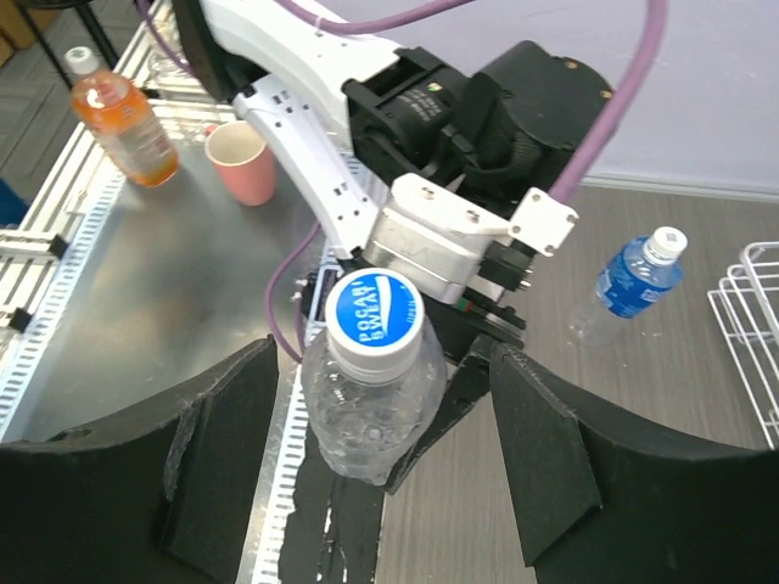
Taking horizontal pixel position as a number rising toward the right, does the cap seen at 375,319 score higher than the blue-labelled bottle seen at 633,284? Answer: no
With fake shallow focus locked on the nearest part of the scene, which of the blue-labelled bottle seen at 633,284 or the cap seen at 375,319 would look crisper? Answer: the cap
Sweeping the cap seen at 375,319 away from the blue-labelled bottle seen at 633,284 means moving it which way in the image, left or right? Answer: left
